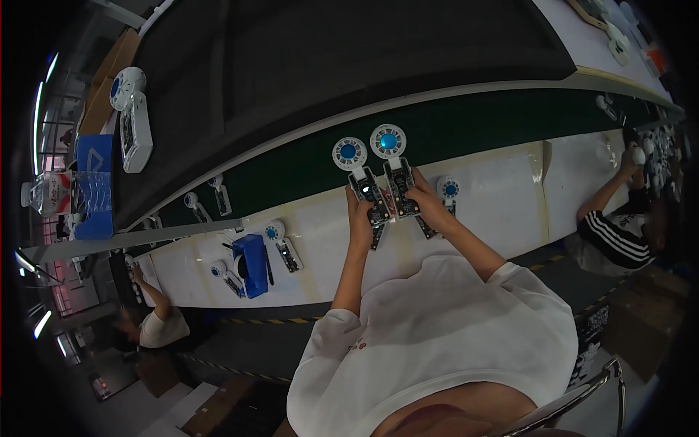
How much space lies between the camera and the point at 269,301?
724 millimetres

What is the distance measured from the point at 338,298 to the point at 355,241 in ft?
0.425

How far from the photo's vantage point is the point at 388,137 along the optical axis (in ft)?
1.185

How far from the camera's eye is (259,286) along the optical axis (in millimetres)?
668

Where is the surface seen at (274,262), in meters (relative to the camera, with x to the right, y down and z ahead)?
(-0.277, 0.156, 0.697)

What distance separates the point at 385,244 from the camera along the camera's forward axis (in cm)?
60.9

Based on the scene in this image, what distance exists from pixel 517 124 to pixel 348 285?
2.994ft

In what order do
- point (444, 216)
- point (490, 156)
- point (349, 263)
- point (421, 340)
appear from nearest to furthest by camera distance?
point (421, 340), point (444, 216), point (349, 263), point (490, 156)

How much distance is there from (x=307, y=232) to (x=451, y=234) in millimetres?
439

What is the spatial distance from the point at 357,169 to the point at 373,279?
0.353m

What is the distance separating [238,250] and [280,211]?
185mm

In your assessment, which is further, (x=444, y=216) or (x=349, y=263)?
(x=349, y=263)

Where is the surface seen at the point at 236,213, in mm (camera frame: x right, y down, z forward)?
(-441, -4, 733)

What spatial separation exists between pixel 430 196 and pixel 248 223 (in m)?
0.598

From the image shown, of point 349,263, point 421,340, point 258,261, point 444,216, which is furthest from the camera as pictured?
point 258,261

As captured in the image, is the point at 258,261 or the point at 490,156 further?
the point at 258,261

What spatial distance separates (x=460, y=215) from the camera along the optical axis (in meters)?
0.565

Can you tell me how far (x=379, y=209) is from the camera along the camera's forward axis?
405 mm

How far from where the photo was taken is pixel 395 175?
1.290 feet

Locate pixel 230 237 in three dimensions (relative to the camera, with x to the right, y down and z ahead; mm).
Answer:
(-466, 83, 723)

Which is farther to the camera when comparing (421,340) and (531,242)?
(531,242)

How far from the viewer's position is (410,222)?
58.9 cm

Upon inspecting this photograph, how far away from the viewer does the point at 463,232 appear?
0.358 metres
